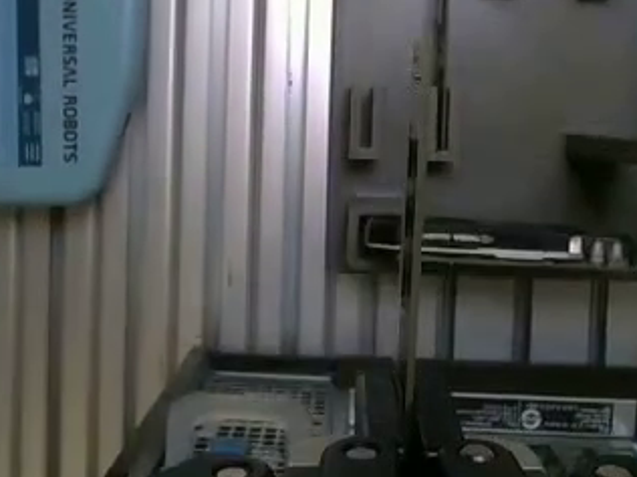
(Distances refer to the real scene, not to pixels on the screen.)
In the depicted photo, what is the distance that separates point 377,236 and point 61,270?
168 mm

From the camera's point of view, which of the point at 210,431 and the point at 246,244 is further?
the point at 246,244

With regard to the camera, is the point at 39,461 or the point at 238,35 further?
the point at 39,461

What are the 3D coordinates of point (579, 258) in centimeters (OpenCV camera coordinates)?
(10.8, 0.8, 32.6)

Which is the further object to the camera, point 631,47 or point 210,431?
point 631,47

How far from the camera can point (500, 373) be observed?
401 mm

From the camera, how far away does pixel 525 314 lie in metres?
0.408

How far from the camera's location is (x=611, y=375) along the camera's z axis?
0.401m

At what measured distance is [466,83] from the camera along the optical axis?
1.270 ft

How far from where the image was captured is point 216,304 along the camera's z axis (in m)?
0.411

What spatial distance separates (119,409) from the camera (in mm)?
418

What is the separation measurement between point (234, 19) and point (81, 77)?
3.23 inches

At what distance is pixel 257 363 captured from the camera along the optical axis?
1.339 feet

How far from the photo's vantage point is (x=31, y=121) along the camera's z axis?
0.368 metres

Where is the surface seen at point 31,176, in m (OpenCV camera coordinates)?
(-0.132, -0.029, 0.367)

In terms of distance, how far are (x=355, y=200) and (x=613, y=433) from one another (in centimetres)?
17.1

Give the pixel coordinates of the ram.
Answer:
(408,246)

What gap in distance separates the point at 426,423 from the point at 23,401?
0.342 metres
